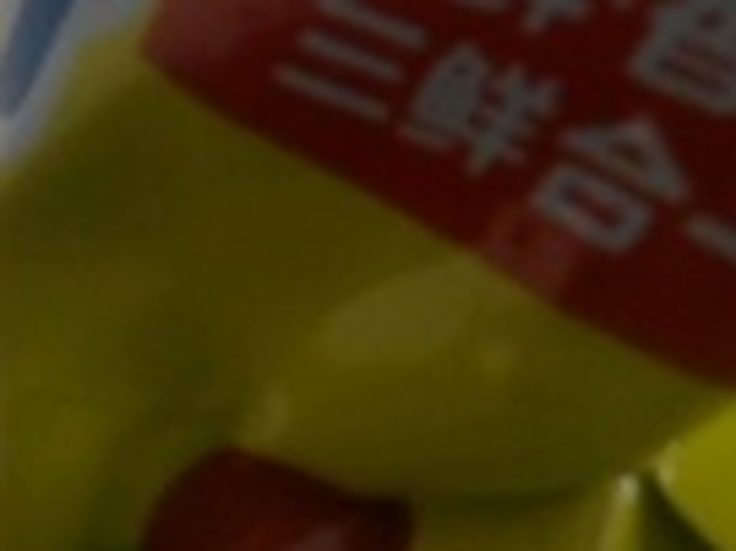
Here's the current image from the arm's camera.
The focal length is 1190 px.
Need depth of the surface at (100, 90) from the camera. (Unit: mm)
The camera is separated from the surface at (100, 90) by 55 millimetres.
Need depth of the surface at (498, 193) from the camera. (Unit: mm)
The camera is separated from the surface at (498, 193) by 53 millimetres.
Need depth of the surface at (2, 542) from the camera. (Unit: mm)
The camera is separated from the surface at (2, 542) by 65 millimetres.
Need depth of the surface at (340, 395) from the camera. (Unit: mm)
The camera is separated from the surface at (340, 395) by 59 millimetres.
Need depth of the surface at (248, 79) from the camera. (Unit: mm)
The camera is separated from the surface at (248, 79) by 53 millimetres.
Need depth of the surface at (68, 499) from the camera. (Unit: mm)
The camera is separated from the surface at (68, 499) by 64 millimetres.
